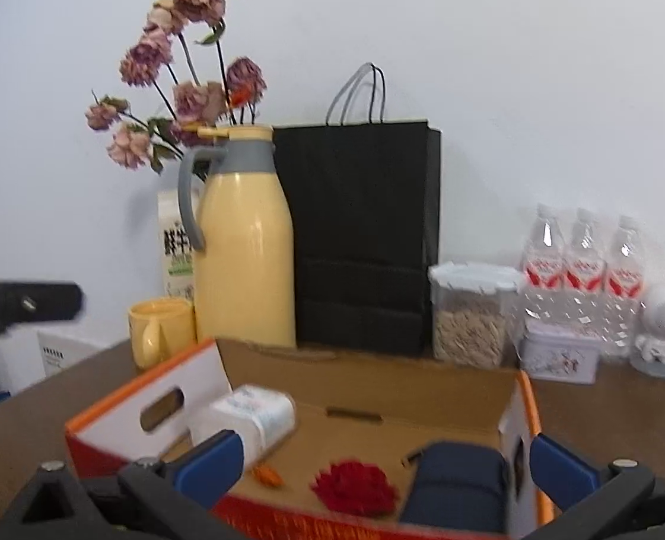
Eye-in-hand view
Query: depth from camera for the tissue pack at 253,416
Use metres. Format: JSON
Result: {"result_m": 0.355}
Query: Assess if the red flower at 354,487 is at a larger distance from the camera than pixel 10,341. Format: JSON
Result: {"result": false}
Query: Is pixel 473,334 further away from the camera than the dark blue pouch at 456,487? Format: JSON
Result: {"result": true}
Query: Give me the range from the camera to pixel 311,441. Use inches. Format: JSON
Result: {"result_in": 15.5}
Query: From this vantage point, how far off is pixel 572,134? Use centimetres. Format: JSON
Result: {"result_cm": 58.0}
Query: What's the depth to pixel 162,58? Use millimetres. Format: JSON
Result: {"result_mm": 563}
